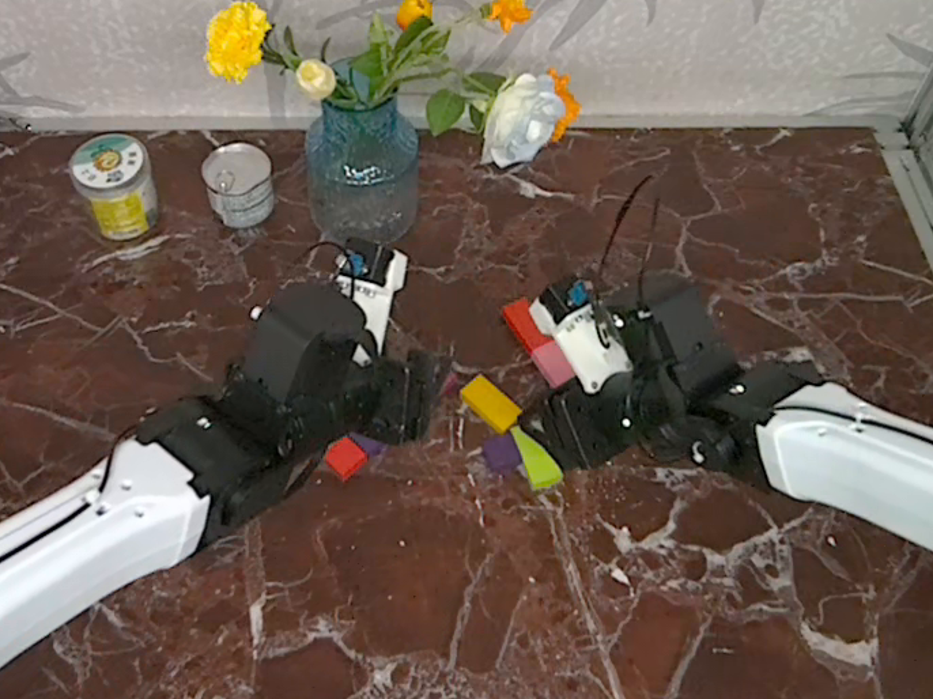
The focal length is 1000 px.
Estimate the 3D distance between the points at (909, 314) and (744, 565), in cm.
35.8
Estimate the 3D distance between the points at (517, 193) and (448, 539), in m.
0.427
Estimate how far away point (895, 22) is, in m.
1.170
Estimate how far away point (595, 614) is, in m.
0.862
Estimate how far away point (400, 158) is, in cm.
104.3
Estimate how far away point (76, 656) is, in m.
0.843
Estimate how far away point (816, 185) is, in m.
1.178
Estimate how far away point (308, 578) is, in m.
0.880
